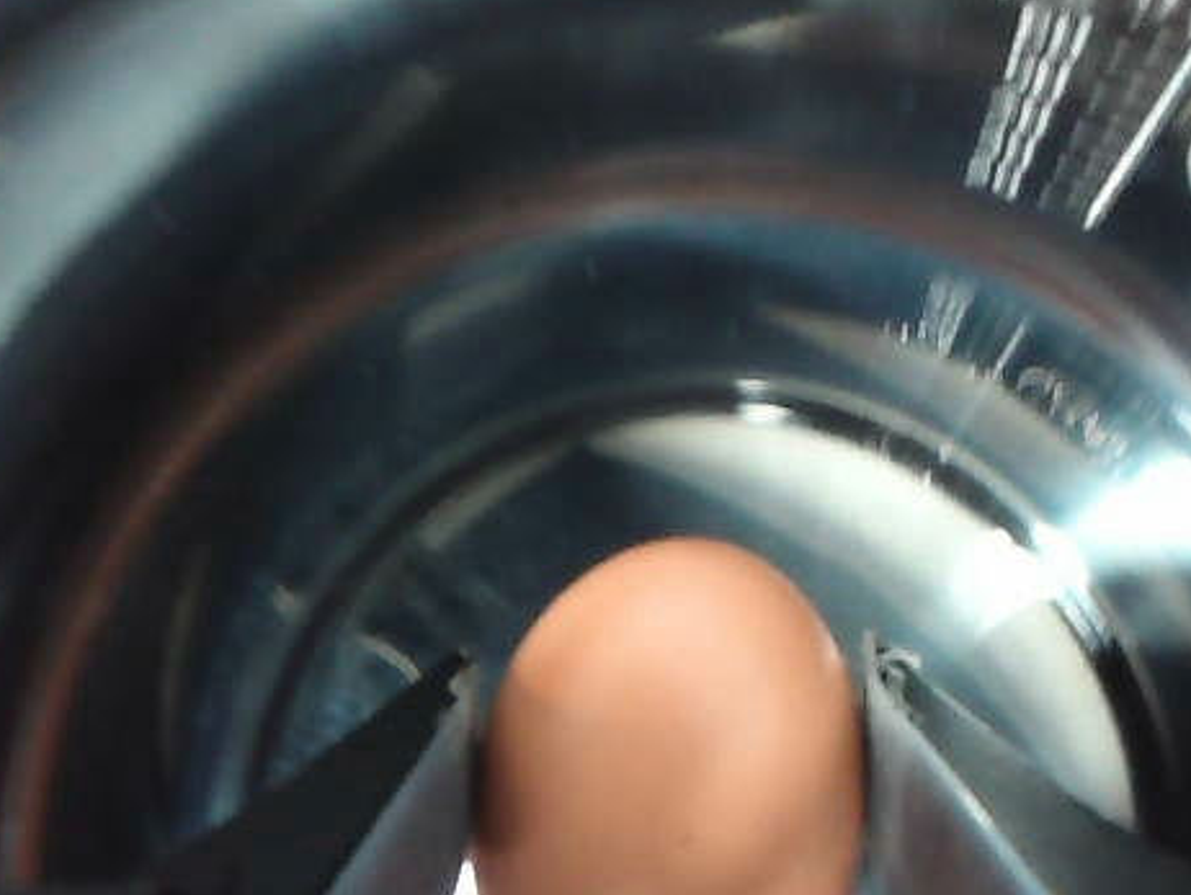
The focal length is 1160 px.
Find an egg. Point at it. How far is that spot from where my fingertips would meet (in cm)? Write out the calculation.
Where the fingertips would meet: at (695, 736), depth ≈ 12.3 cm
Egg: at (674, 751), depth ≈ 10.8 cm
Ahead = object depth − fingertip depth = 10.8 − 12.3 = -1.5 cm
Right of the fingertips ≈ -0.2 cm
Down from the fingertips ≈ -0.2 cm
Distance = √(ahead² + right² + down²) = √((-1.5)² + (-0.2)² + (-0.2)²) = 1.5 cm
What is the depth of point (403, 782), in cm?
9.8
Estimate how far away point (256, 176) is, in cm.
13.9
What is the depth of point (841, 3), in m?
0.134
